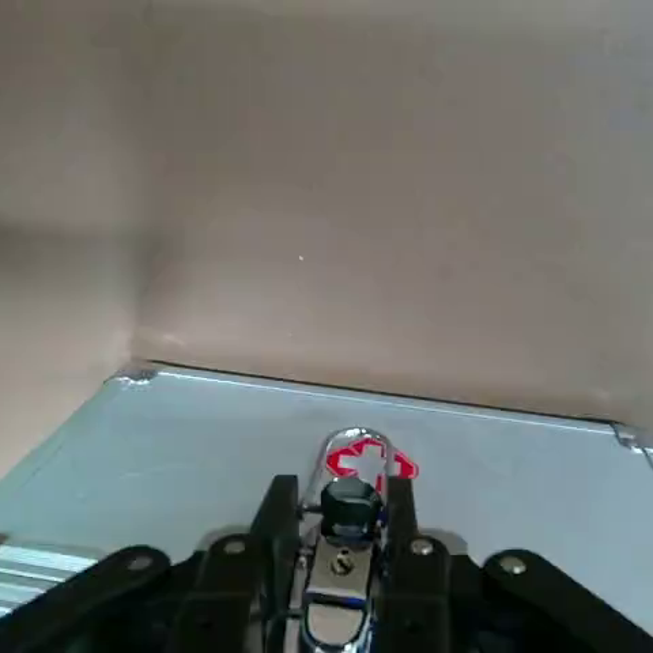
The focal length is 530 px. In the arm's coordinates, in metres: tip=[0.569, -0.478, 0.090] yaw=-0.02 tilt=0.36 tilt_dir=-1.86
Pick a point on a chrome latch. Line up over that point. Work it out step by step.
Chrome latch: at (335, 607)
Where the gripper would land: (344, 505)
Error right in the picture ≈ 0.003 m
Error up in the picture ≈ -0.001 m
Picture right, in the arm's axes = (cos(yaw), sin(yaw)) = (cos(-0.02), sin(-0.02)) = (1.000, -0.020)
Picture up, in the arm's axes = (-sin(yaw), cos(yaw)) = (0.020, 1.000)
Move = error right × picture right + error up × picture up = 0.003 × (1.000, -0.020) + (-0.001) × (0.020, 1.000) = (0.003, -0.001) m
New position = tip + move = (0.569, -0.478) + (0.003, -0.001) = (0.572, -0.479) m
Length of the move = √(0.003² + (-0.001)²) = 0.003 m
Lined up before the move (within 0.02 m)? 0.003 < 0.02, so yes
